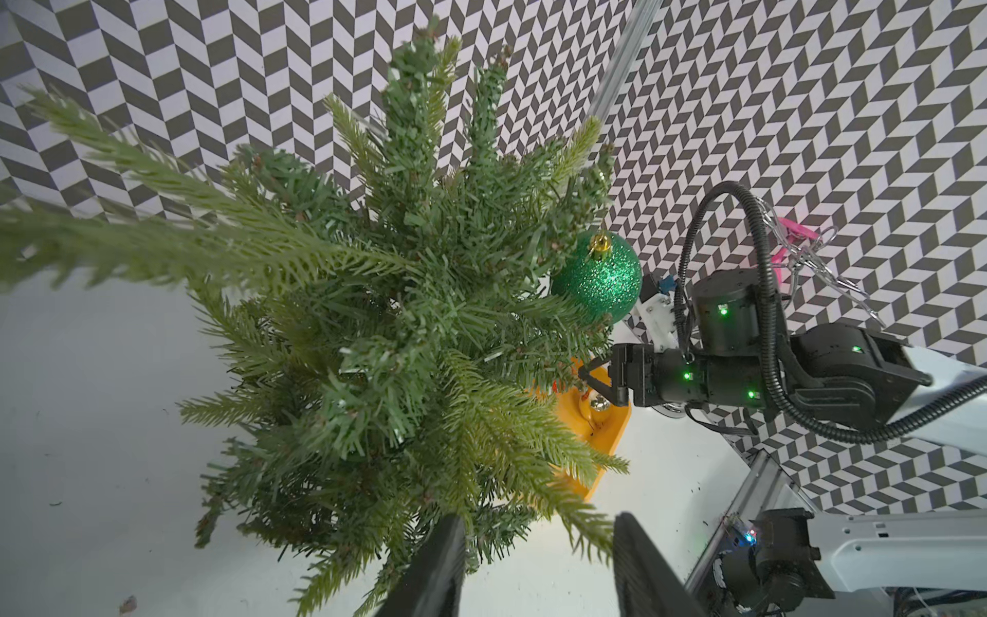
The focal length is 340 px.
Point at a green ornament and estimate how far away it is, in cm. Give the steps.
Pixel: (598, 279)
Edge pixels: (584, 306), (624, 239)
Size in pixels = √((624 - 584)² + (306 - 239)²) = 78 px
Physical size ≈ 4.5 cm
Distance = focal length · physical size / size in pixels = 340 · 4.5 / 78 = 19.6 cm
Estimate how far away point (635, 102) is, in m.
0.715
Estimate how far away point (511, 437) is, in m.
0.140
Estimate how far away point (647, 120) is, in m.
0.707
